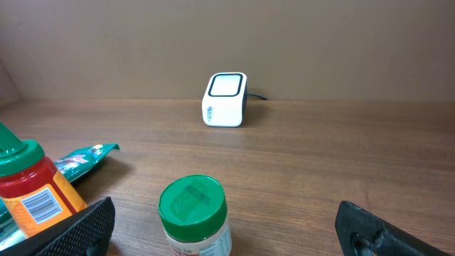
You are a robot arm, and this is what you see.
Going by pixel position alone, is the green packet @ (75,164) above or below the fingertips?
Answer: The green packet @ (75,164) appears above the fingertips in the photo.
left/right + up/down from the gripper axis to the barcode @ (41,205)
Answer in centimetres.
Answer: Move the gripper 20.2cm left and 11.1cm down.
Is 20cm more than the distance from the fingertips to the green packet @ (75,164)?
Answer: No
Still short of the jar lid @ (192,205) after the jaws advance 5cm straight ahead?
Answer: Yes
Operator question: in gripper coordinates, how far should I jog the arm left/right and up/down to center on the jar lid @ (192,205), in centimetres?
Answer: Go 3.1cm left and 8.5cm down.
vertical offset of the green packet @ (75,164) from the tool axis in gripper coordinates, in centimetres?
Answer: Go 13.7cm down.
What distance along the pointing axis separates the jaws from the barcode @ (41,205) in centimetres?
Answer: Estimated 11.9cm.
